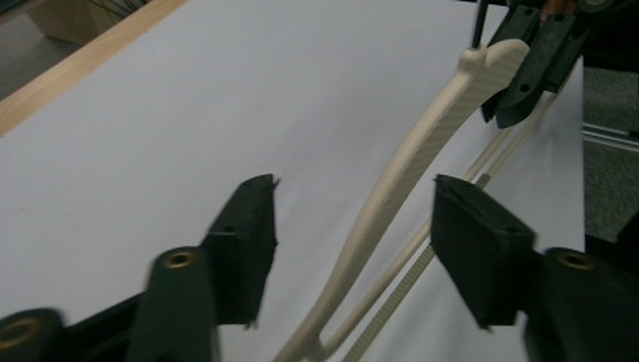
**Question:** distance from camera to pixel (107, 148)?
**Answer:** 29.9 centimetres.

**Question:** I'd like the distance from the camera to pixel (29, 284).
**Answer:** Around 22.4 centimetres.

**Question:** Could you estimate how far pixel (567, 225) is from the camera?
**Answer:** 22.8 centimetres from the camera.

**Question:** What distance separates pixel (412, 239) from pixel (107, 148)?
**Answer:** roughly 27.8 centimetres

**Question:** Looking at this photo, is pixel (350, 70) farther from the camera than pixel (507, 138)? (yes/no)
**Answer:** yes

